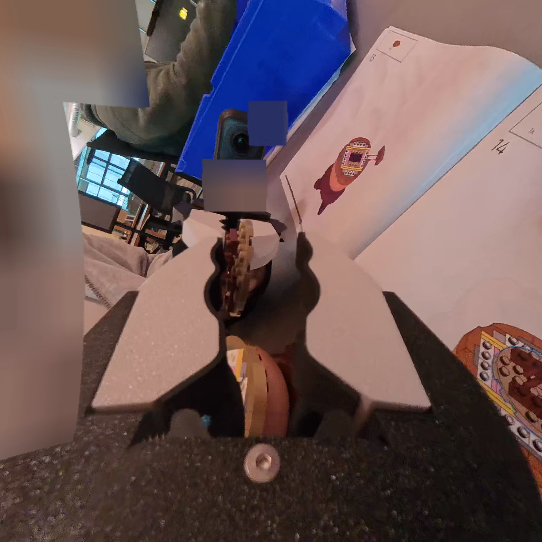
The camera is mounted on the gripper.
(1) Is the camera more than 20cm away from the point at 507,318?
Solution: no
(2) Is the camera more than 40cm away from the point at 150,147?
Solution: yes
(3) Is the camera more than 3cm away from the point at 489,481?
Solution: yes
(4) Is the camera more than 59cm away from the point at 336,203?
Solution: no
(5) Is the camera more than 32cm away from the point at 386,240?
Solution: no
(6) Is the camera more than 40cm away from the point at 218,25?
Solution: yes
